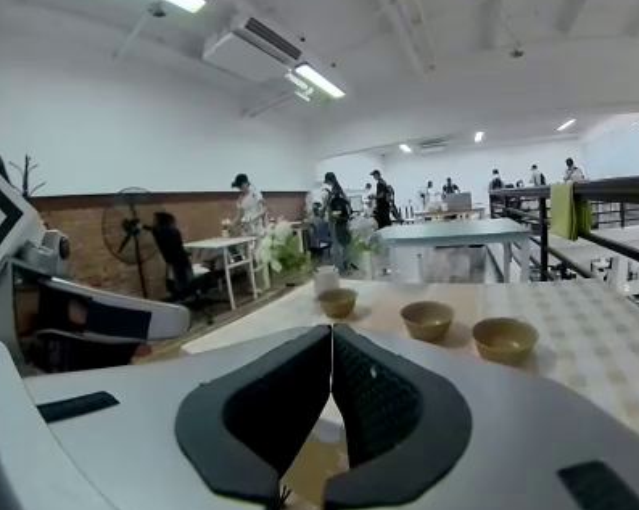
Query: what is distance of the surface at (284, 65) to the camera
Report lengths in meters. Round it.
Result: 2.3
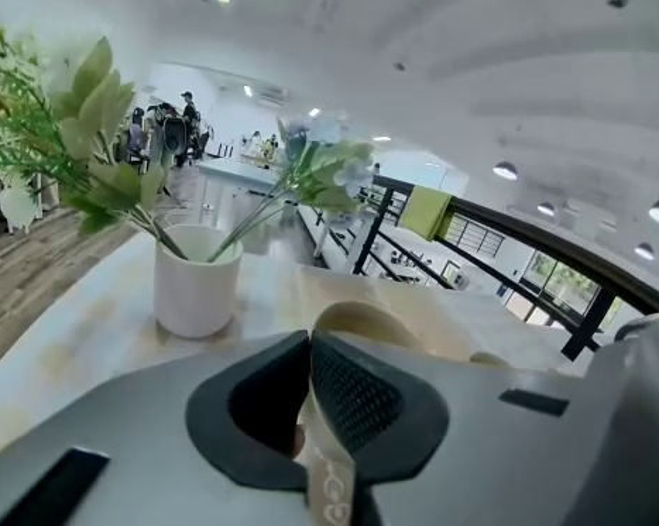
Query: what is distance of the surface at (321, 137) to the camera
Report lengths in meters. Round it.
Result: 0.2
